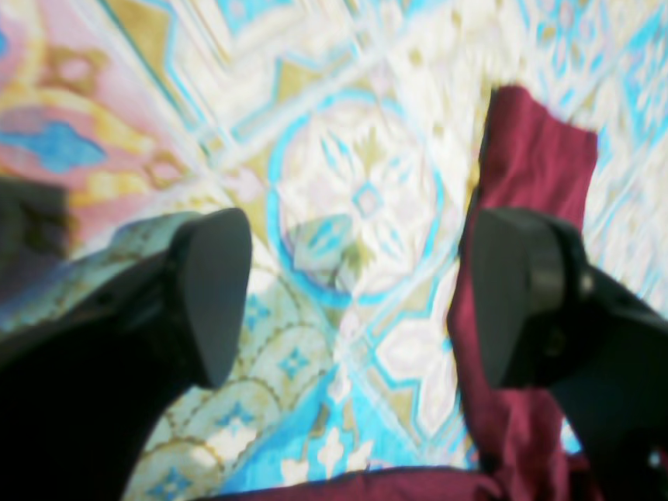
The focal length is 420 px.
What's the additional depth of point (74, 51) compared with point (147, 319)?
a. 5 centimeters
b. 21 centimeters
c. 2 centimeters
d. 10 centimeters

a. 5 centimeters

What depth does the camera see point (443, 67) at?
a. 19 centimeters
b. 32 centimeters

a. 19 centimeters

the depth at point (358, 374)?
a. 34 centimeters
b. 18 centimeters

b. 18 centimeters

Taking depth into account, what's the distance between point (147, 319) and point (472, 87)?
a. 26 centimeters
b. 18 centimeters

b. 18 centimeters

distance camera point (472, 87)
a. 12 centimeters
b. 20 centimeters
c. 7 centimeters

b. 20 centimeters

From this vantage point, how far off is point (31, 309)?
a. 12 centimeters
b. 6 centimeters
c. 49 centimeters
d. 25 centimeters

a. 12 centimeters

